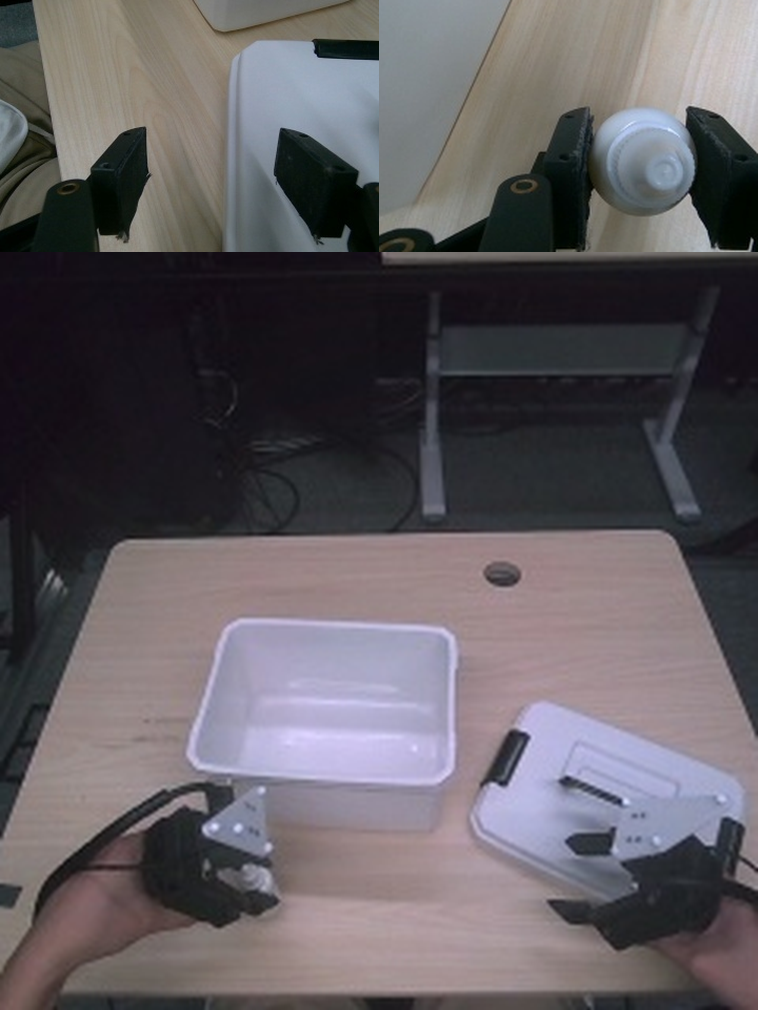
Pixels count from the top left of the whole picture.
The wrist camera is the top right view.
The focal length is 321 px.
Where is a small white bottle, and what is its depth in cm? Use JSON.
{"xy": [642, 171], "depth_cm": 8.0}
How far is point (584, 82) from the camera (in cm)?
15.5
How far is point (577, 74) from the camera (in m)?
0.156
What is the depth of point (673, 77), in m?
0.157
